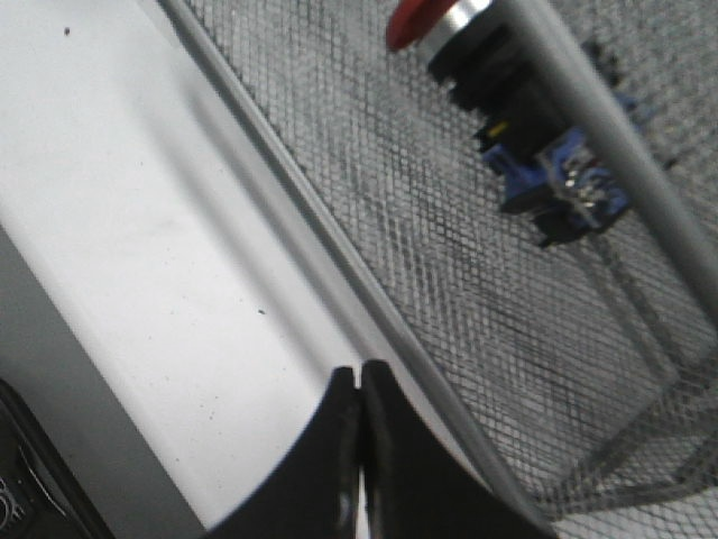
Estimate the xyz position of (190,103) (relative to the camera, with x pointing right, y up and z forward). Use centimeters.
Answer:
(-7.6, 7.0, 25.4)

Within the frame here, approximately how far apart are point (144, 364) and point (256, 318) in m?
0.046

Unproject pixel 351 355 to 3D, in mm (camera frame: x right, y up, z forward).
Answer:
(-2, -42, 237)

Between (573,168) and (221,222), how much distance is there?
14.8cm

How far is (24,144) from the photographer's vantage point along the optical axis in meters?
0.222

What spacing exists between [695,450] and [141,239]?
0.218 metres

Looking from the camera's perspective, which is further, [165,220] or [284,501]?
[165,220]

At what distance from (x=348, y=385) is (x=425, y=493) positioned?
34mm

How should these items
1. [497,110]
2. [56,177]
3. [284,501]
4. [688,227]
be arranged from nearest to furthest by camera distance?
[284,501]
[688,227]
[497,110]
[56,177]

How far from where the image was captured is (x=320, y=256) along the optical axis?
0.242m

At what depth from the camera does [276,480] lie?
2.86 inches

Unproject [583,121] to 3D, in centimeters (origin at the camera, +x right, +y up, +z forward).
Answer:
(3.9, 2.3, 9.4)

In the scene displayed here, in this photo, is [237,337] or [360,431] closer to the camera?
[360,431]

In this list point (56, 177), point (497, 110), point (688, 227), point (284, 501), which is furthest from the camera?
point (56, 177)

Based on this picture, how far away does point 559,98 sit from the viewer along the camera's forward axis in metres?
0.095

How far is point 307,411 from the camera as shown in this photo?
228 millimetres

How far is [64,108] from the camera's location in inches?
9.14

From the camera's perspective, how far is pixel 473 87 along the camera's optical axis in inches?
5.77

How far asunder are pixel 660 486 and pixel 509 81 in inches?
5.68

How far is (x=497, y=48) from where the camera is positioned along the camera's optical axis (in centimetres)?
13.5

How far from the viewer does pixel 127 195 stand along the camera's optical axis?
0.751 feet

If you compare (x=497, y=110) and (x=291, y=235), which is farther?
(x=291, y=235)

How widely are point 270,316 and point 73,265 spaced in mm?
79
